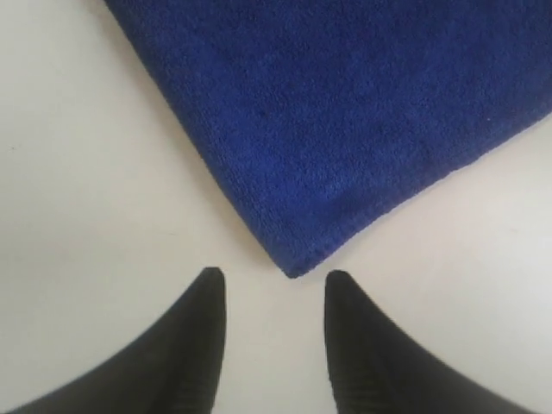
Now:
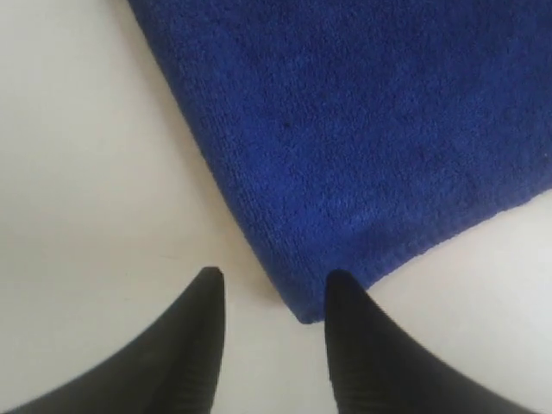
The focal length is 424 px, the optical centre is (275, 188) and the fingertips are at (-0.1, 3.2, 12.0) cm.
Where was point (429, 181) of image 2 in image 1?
[389, 150]
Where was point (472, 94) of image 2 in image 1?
[419, 72]
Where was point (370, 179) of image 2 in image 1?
[338, 153]
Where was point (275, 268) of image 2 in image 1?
[262, 232]
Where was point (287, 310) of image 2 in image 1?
[277, 268]
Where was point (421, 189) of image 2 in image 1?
[382, 157]
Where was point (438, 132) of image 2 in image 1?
[393, 108]
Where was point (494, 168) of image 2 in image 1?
[444, 134]
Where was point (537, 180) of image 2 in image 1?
[483, 142]
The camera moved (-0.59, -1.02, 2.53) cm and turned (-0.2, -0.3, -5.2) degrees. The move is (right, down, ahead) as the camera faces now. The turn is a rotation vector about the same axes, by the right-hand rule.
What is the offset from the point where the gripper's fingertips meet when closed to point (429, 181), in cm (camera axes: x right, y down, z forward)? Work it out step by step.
Match in image 1: (389, 150)
Lens distortion: small
With the camera's turn undone = (389, 150) rotated by (0.2, 0.3, 5.2) degrees = (394, 159)
Shift in x = 394 − 429 = -35 px
Pixels from centre = 394 − 275 = 119 px
Depth = (focal length × move right − pixels from centre × move ahead) / shift = (424 × (-0.59) − 119 × 2.53) / (-35) = (-250.16 − 301.07) / (-35) = -551.23 / (-35) = 15.7 cm
Right of the camera = (x − centre x) × depth / focal length = (429 − 275) × 15.7 / 424 = 5.7 cm
Down from the camera = (y − centre y) × depth / focal length = (181 − 188) × 15.7 / 424 = -0.3 cm
Offset = (right, down, depth) − fingertips = (5.7, -0.3, 15.7) − (-0.1, 3.2, 12.0) = (5.8, -3.5, 3.7) cm
Would the fingertips close on that exact spot? no
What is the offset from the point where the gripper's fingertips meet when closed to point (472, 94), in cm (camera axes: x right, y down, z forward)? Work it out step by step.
Match in image 1: (419, 72)
Lens distortion: small
With the camera's turn undone = (419, 72) rotated by (0.2, 0.3, 5.2) degrees = (432, 84)
Shift in x = 432 − 472 = -40 px
Pixels from centre = 432 − 275 = 157 px
Depth = (focal length × move right − pixels from centre × move ahead) / shift = (424 × (-0.59) − 157 × 2.53) / (-40) = (-250.16 − 397.21) / (-40) = -647.37 / (-40) = 16.2 cm
Right of the camera = (x − centre x) × depth / focal length = (472 − 275) × 16.2 / 424 = 7.5 cm
Down from the camera = (y − centre y) × depth / focal length = (94 − 188) × 16.2 / 424 = -3.6 cm
Offset = (right, down, depth) − fingertips = (7.5, -3.6, 16.2) − (-0.1, 3.2, 12.0) = (7.6, -6.8, 4.2) cm
Would the fingertips close on that exact spot? no
